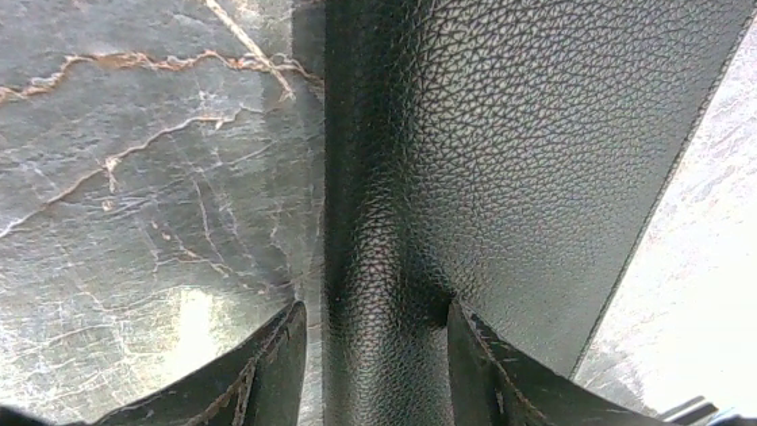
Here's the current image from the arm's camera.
Given the gripper's current pointing direction, how far ahead of the fingertips is the case near <508, 123> (inches)? Use a full sentence.
Answer:
The forward offset of the case near <508, 123> from the gripper's fingertips along the gripper's pointing direction is 0.8in.
I'm aiming for the case near <508, 123>: left or right from here? Use a full sentence.
Answer:
Relative to the end effector, the case near <508, 123> falls on the right.
